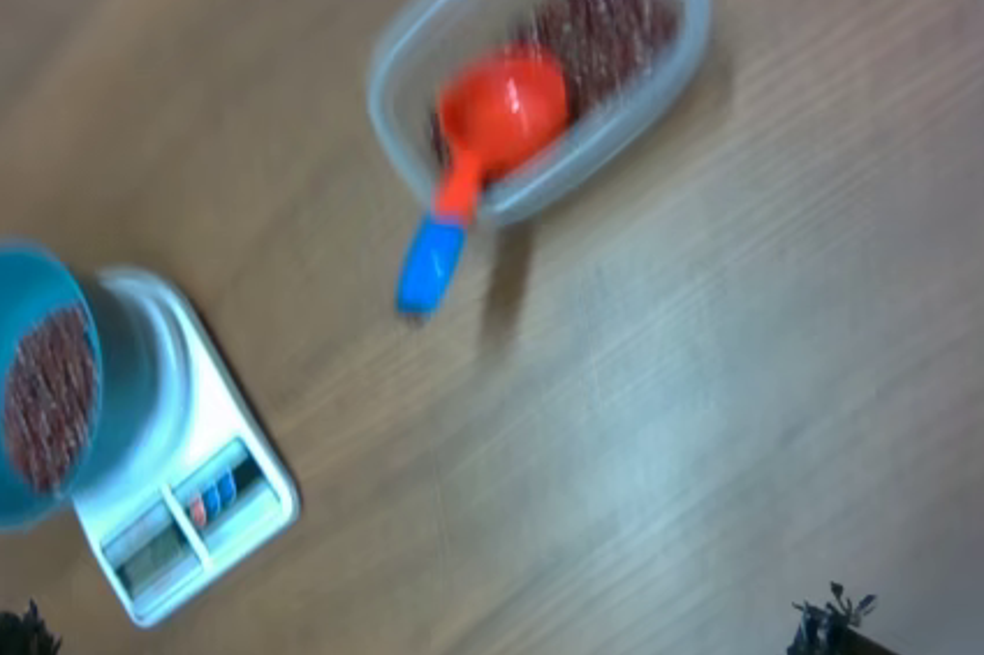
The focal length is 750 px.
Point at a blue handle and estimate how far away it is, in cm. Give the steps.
Pixel: (438, 241)
Edge pixels: (412, 314), (445, 220)
Span in the image = sqrt((445 - 412)^2 + (314 - 220)^2) = 100 px
Actual span ≈ 4.9 cm
Depth = focal length * actual span / span in the image = 750 * 4.9 / 100 = 36.8 cm
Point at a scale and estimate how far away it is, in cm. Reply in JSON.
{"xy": [181, 510], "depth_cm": 48.3}
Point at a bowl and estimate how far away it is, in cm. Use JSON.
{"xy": [10, 285], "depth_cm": 47.9}
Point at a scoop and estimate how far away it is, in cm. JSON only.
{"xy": [505, 102], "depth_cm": 38.4}
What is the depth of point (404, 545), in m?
0.441
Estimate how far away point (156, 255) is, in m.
0.533
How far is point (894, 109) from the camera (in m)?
0.354
